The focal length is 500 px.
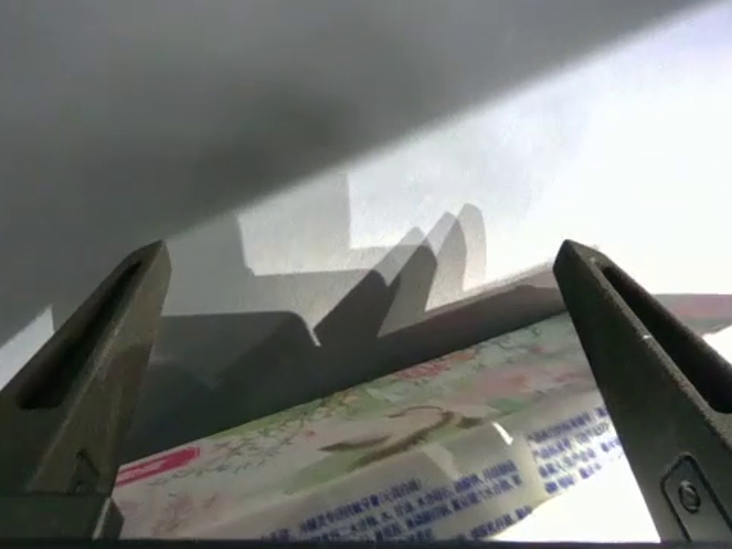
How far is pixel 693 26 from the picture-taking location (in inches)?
7.73

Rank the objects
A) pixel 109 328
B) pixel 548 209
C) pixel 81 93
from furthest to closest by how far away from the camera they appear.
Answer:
pixel 548 209 → pixel 81 93 → pixel 109 328

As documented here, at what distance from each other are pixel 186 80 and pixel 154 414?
0.099 m

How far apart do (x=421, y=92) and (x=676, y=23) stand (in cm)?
10.6

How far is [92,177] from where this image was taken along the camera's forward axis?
135 mm

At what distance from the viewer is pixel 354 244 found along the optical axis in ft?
0.517

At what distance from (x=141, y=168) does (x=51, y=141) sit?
0.024 m

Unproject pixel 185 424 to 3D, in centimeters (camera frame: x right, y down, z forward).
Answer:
(-5.4, 4.5, 14.8)

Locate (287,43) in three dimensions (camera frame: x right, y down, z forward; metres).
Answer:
(-0.024, -0.070, 0.152)

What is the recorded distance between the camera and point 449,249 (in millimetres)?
168

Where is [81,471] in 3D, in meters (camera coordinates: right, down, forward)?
(-0.047, 0.032, 0.079)

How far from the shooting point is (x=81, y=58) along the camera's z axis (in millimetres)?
136

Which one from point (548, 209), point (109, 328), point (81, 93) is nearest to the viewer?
point (109, 328)

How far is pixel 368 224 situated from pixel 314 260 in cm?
2.0

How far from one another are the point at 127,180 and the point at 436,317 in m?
0.104

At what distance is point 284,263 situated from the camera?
0.151 m

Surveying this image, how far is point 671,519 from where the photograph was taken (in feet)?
0.296

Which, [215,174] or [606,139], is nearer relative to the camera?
[215,174]

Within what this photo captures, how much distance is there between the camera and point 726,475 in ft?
0.258

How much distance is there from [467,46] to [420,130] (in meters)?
0.033

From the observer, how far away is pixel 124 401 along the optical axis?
0.323ft

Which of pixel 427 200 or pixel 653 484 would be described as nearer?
pixel 653 484

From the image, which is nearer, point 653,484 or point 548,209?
point 653,484
